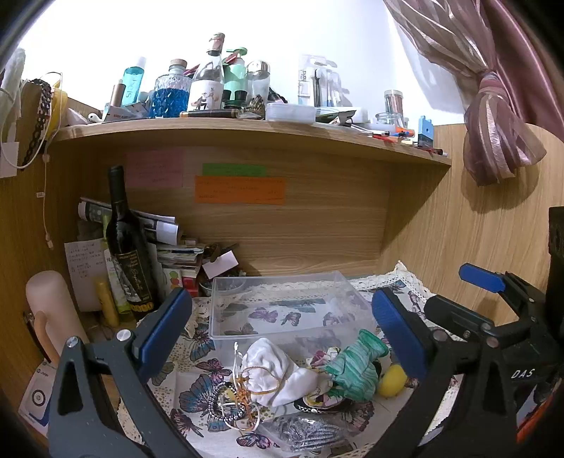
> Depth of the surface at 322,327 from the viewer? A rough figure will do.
About 28 cm
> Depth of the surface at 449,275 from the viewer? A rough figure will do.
About 37 cm
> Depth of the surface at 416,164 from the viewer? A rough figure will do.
About 46 cm
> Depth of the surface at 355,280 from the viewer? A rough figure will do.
About 54 cm
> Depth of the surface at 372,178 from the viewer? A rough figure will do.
About 56 cm
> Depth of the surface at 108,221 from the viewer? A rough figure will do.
About 28 cm
